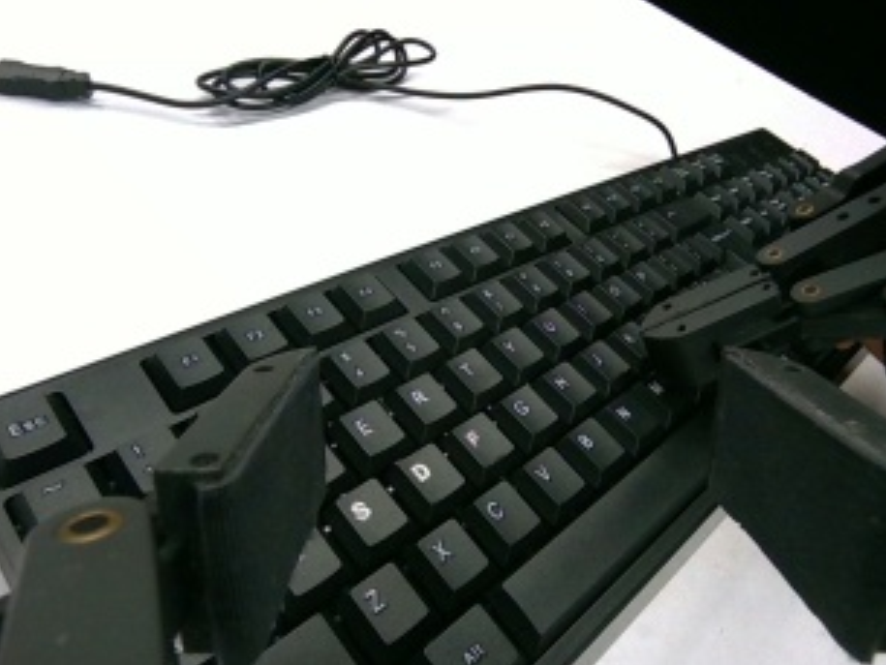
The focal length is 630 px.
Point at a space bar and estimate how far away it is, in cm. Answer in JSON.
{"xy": [559, 582], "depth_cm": 15.0}
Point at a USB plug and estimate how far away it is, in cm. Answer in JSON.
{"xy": [15, 76], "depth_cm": 24.9}
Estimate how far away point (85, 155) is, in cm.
23.9
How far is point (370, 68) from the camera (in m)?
0.329
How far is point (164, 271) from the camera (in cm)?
21.0
